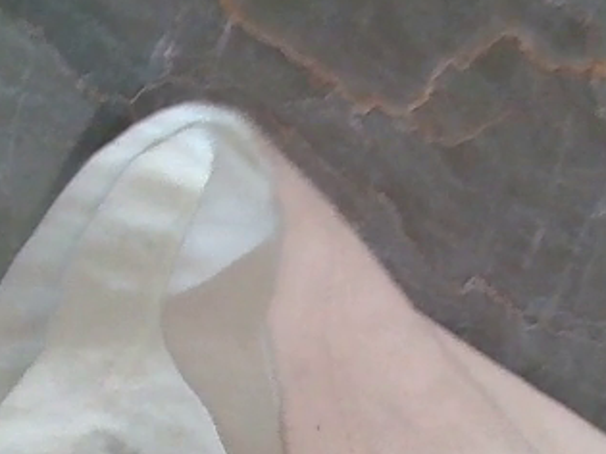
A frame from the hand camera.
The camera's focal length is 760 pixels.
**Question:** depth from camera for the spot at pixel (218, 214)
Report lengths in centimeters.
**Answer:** 15.0 centimeters.

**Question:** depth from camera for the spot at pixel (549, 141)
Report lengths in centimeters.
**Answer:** 20.2 centimeters.

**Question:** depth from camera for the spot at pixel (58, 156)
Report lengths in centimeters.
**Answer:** 13.4 centimeters.

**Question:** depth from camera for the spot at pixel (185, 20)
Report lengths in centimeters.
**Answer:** 14.2 centimeters.

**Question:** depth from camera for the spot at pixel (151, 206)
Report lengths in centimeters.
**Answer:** 14.2 centimeters.

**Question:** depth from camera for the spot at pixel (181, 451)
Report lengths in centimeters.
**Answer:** 15.6 centimeters.

